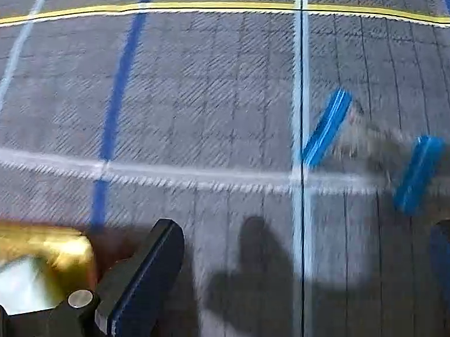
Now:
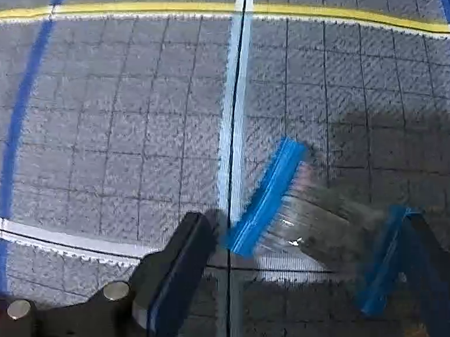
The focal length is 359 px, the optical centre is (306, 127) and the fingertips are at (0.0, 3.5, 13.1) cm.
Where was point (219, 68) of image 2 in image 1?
[288, 47]
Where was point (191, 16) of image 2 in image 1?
[262, 12]
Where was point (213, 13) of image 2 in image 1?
[279, 10]
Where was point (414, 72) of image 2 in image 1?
[427, 50]
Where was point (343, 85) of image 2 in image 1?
[377, 58]
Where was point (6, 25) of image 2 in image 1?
[96, 17]
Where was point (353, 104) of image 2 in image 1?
[385, 71]
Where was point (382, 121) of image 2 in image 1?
[406, 82]
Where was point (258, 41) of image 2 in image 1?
[315, 29]
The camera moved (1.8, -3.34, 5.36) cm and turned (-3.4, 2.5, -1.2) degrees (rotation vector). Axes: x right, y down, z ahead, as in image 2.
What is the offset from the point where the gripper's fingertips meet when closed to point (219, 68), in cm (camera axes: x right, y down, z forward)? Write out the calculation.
Match in image 1: (288, 47)
Lens distortion: small
With the camera's turn undone = (288, 47) rotated by (3.4, -2.5, 1.2) degrees = (274, 23)
Parallax in x = 274 − 219 = 55 px
Pixels from centre = 274 − 306 = -32 px
Depth = (focal length × move right − pixels from centre × move ahead) / parallax = (359 × 1.8 − (-32) × 5.36) / 55 = (646.2 − (-171.52)) / 55 = 817.72 / 55 = 14.9 cm
Right of the camera = (x − centre x) × depth / focal length = (219 − 306) × 14.9 / 359 = -3.6 cm
Down from the camera = (y − centre y) × depth / focal length = (68 − 127) × 14.9 / 359 = -2.4 cm
Offset = (right, down, depth) − fingertips = (-3.6, -2.4, 14.9) − (0.0, 3.5, 13.1) = (-3.6, -5.9, 1.8) cm
Between the fingers? no
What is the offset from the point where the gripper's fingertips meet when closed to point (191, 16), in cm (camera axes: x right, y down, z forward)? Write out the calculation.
Match in image 1: (262, 12)
Lens distortion: too large to triangulate
Depth ≈ 15.2 cm
Right of the camera ≈ -5.2 cm
Down from the camera ≈ -5.1 cm
Offset = (right, down, depth) − fingertips = (-5.2, -5.1, 15.2) − (0.0, 3.5, 13.1) = (-5.2, -8.6, 2.1) cm
Between the fingers? no
